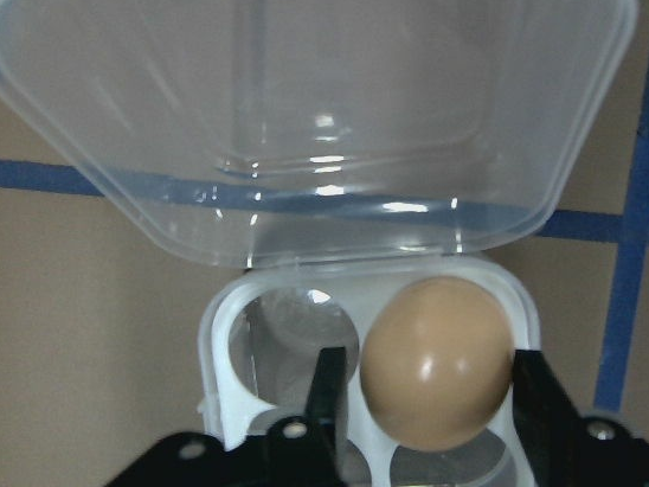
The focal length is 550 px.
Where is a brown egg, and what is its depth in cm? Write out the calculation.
Pixel: (438, 347)
Endpoints: (387, 434), (487, 292)
Apparent size = sqrt((487 - 387)^2 + (434 - 292)^2) = 174 px
Physical size: about 4.9 cm
Distance = focal length * physical size / apparent size = 550 * 4.9 / 174 = 15.5 cm
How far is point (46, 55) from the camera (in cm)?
17.8
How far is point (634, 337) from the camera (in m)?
0.194
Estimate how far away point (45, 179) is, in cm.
19.2
